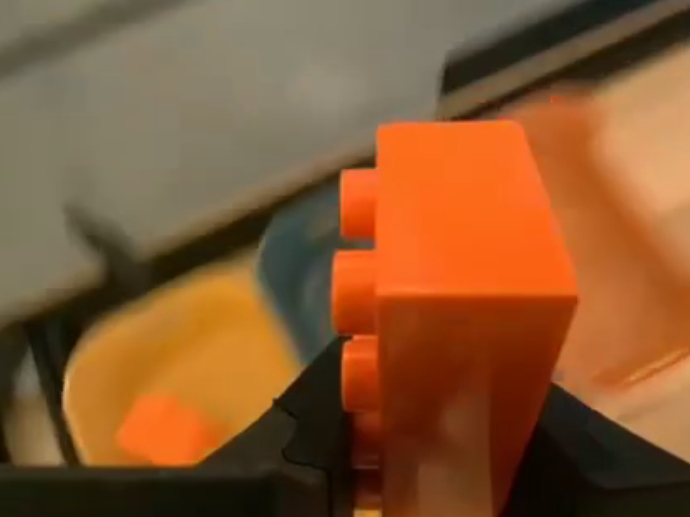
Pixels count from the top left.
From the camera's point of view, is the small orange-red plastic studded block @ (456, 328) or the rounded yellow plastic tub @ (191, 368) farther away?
The rounded yellow plastic tub.

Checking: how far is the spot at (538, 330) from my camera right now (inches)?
2.3in.

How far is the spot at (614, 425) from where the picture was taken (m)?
0.066m.

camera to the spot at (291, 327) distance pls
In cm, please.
27.5cm.

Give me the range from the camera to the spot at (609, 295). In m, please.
0.319m.

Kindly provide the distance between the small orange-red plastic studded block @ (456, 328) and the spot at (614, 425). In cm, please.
2.7cm.

